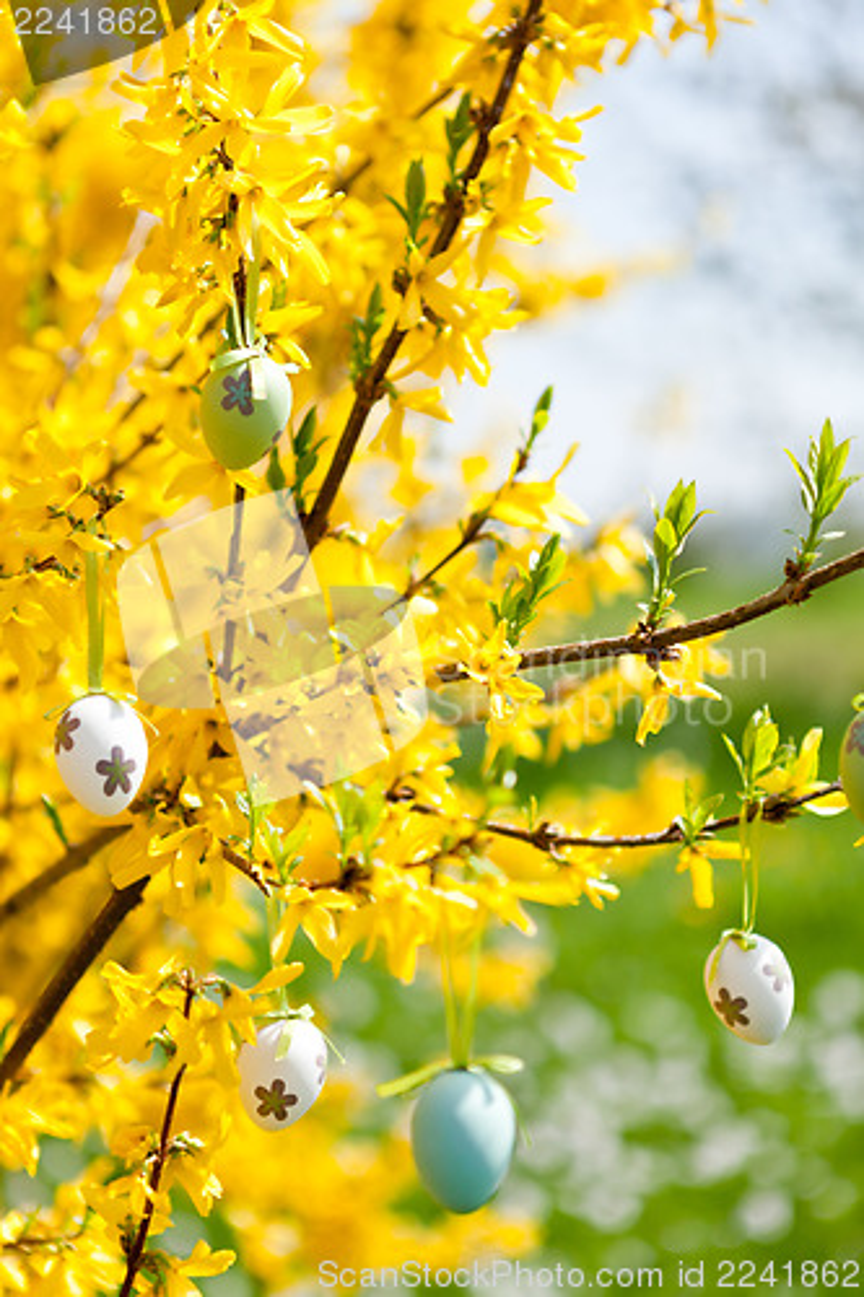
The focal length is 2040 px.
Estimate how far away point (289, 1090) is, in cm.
83.3
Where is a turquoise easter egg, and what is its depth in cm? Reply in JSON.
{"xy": [463, 1137], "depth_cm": 90.4}
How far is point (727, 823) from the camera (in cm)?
86.6
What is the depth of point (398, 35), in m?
1.18
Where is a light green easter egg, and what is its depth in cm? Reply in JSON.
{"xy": [242, 411], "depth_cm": 78.4}
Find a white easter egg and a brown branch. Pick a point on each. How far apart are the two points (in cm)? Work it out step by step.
White easter egg: pixel (102, 753), depth ≈ 81.3 cm
Brown branch: pixel (634, 839), depth ≈ 88.6 cm
Gap in the image plane ≈ 22.3 cm
Depth gap = 88.6 - 81.3 = 7.3 cm
Total distance = √(gap in the image plane² + depth gap²) = √(22.3² + 7.3²) = 23.5 cm
